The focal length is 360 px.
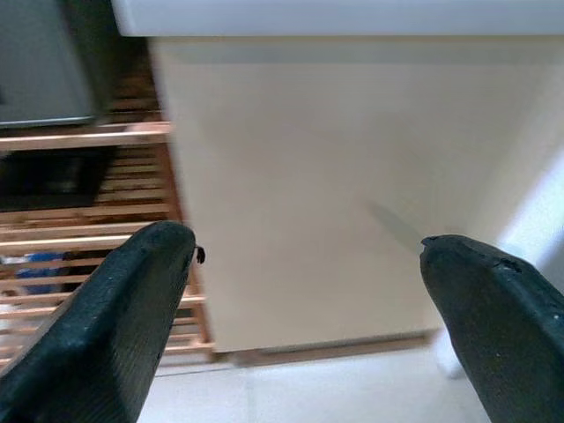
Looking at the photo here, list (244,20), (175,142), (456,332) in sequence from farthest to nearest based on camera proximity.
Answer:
1. (175,142)
2. (244,20)
3. (456,332)

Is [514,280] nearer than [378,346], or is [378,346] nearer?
[514,280]

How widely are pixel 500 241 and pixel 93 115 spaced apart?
0.669 metres

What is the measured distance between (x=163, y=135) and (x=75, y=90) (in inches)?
4.71

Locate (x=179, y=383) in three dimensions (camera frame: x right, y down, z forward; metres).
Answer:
(-0.233, 0.396, 0.806)

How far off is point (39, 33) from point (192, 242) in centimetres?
43.0

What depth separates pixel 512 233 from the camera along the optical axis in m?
0.603

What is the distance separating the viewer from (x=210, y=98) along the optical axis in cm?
41.5

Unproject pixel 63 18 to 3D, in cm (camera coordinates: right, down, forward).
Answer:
(-24.4, -21.1, 39.7)

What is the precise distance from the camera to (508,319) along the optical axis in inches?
2.72

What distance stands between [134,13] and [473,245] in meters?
0.370

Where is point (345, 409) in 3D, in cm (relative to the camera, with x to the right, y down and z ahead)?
(13.4, 43.0, 76.5)

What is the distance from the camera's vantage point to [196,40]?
37.0cm

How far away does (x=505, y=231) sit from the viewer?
0.607 meters

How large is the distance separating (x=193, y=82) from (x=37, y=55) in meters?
0.184

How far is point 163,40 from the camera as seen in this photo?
0.367 meters

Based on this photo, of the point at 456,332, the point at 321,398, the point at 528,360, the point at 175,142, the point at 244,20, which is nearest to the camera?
the point at 528,360

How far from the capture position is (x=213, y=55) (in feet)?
1.257

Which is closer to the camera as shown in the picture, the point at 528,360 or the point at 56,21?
the point at 528,360

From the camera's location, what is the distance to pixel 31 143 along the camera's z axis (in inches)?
18.19

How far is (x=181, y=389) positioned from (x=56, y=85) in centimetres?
66.6

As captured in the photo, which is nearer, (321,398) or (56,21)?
(56,21)

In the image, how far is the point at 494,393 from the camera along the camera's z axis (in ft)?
0.241
